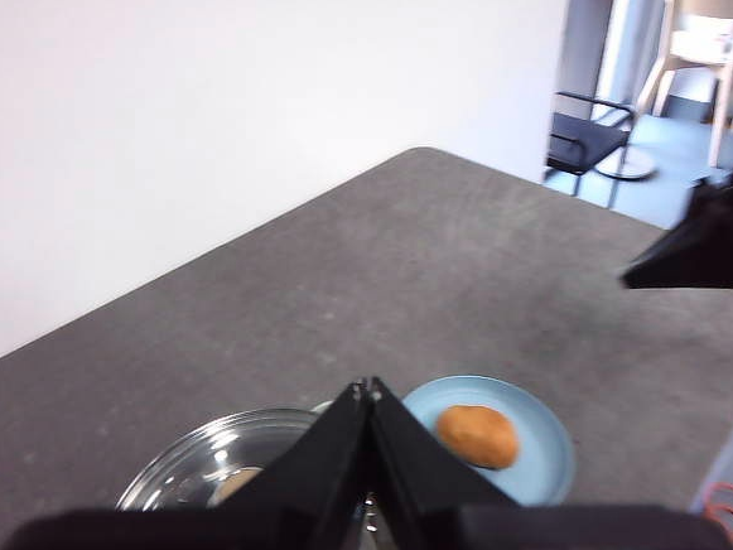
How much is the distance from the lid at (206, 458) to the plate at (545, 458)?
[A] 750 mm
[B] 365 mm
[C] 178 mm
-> B
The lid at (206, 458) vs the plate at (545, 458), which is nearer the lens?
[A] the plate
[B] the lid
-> B
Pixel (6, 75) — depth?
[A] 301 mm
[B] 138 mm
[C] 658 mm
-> C
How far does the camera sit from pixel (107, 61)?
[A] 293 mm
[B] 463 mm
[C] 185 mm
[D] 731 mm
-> D
